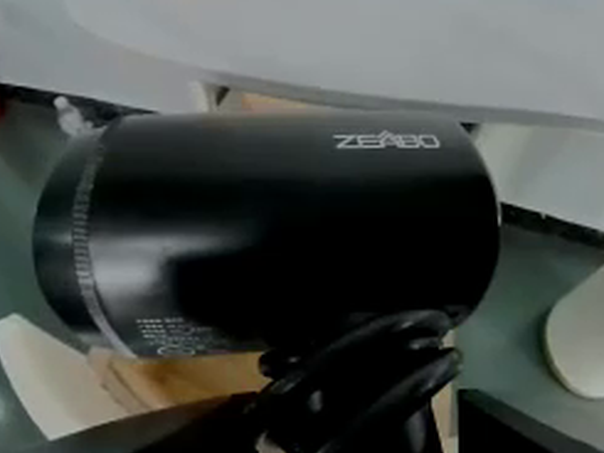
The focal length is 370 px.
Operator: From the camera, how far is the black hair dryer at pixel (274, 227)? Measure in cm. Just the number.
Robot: 10
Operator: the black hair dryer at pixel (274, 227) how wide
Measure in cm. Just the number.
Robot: 7
